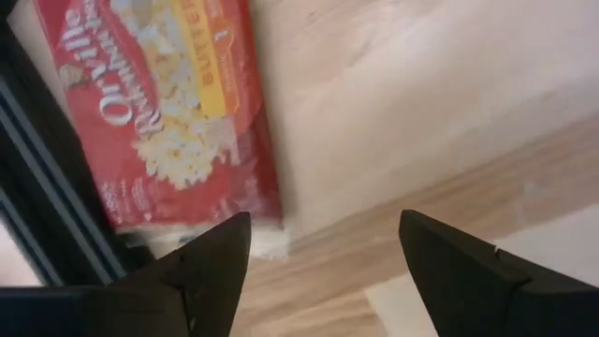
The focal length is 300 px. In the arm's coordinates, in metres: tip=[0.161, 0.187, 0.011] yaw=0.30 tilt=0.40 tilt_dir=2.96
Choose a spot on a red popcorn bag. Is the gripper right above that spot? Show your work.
Red popcorn bag: at (168, 111)
Spot straight below the gripper: (345, 205)
Offset right in the picture ≈ -0.078 m
Offset up in the picture ≈ 0.041 m
Picture right, in the arm's axes = (cos(yaw), sin(yaw)) = (cos(0.30), sin(0.30)) = (0.955, 0.296)
Picture up, in the arm's axes = (-sin(yaw), cos(yaw)) = (-0.296, 0.955)
Move = offset right · picture right + offset up · picture up = -0.078 · (0.955, 0.296) + 0.041 · (-0.296, 0.955) = (-0.087, 0.016) m
Target = tip + move = (0.161, 0.187) + (-0.087, 0.016) = (0.074, 0.203) m
Length of the move = √((-0.087)² + 0.016²) = 0.088 m
Lined up (within 0.02 m)? 0.088 ≥ 0.02, so no
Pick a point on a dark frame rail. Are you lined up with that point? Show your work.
Dark frame rail: at (42, 202)
Spot straight below the gripper: (345, 205)
Offset right in the picture ≈ -0.172 m
Offset up in the picture ≈ -0.009 m
Picture right, in the arm's axes = (cos(yaw), sin(yaw)) = (cos(0.30), sin(0.30)) = (0.955, 0.296)
Picture up, in the arm's axes = (-sin(yaw), cos(yaw)) = (-0.296, 0.955)
Move = offset right · picture right + offset up · picture up = -0.172 · (0.955, 0.296) + (-0.009) · (-0.296, 0.955) = (-0.162, -0.060) m
Target = tip + move = (0.161, 0.187) + (-0.162, -0.060) = (-0.001, 0.127) m
Length of the move = √((-0.162)² + (-0.060)²) = 0.173 m
Lined up (within 0.02 m)? 0.173 ≥ 0.02, so no
